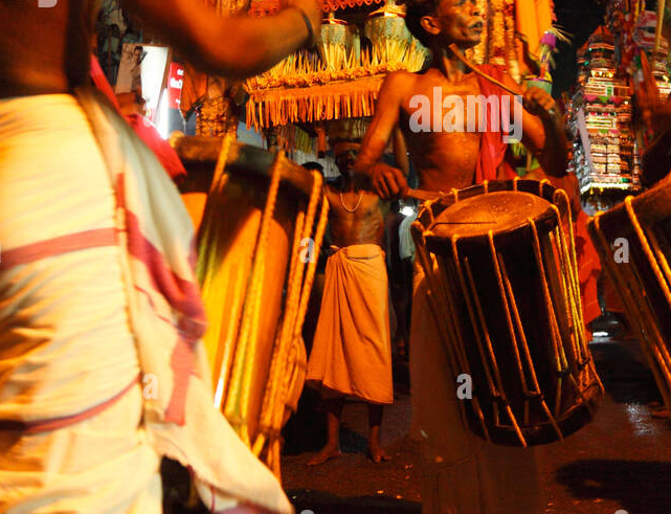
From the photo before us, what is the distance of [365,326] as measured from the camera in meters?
6.07

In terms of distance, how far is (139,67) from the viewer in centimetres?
1420

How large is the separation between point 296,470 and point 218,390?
11.6 feet

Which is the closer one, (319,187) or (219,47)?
(219,47)

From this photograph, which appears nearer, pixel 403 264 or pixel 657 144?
pixel 657 144

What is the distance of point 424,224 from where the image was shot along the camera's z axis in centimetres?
309

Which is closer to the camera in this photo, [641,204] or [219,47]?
[219,47]

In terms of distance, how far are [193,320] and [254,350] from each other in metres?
0.43

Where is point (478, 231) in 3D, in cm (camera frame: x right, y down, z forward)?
(46, -8, 284)

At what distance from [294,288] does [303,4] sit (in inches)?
27.2

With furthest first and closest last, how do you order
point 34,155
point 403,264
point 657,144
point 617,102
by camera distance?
1. point 617,102
2. point 403,264
3. point 657,144
4. point 34,155

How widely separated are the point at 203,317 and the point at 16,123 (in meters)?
0.49

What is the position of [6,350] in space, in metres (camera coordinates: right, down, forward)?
(-0.53, 0.15, 1.57)

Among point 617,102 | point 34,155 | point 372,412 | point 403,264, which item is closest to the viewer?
point 34,155

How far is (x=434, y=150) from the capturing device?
141 inches

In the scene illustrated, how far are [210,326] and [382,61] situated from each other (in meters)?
6.78

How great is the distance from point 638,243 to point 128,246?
4.18ft

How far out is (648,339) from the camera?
7.61 feet

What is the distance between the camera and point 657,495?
4.19 m

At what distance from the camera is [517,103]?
3.55 metres

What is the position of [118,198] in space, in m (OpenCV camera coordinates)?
(-0.38, -0.11, 1.65)

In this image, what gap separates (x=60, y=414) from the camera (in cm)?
156

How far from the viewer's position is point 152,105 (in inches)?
603
